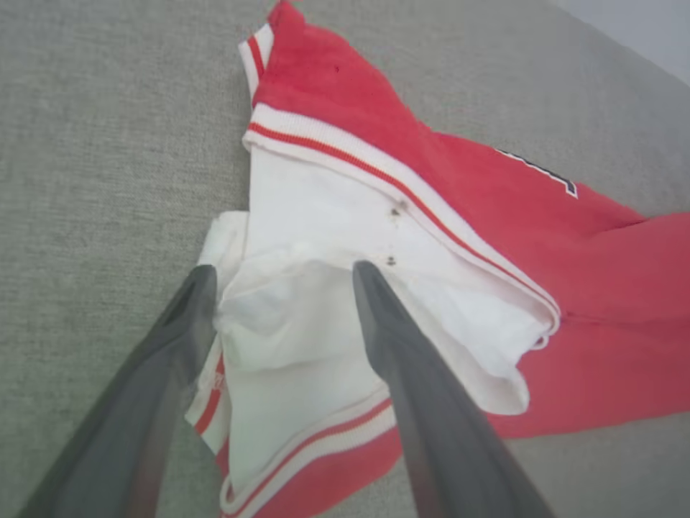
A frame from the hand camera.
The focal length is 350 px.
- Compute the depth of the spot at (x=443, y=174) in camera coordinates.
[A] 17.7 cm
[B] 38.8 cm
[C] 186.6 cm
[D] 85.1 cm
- A
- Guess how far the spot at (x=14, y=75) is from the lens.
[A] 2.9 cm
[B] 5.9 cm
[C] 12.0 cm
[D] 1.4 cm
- C
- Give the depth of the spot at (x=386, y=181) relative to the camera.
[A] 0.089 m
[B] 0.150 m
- B
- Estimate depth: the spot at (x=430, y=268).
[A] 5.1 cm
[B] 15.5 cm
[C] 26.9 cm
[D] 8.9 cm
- B
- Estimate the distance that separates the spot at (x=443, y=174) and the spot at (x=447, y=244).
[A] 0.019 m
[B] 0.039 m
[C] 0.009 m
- B
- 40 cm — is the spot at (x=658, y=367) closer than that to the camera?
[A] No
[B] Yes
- B
